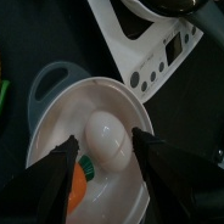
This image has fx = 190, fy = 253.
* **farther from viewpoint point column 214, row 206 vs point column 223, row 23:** Point column 223, row 23.
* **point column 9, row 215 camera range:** 6.7cm.
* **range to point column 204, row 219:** 7.4cm.
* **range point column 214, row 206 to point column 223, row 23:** 19.3cm.
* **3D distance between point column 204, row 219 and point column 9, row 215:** 7.3cm.
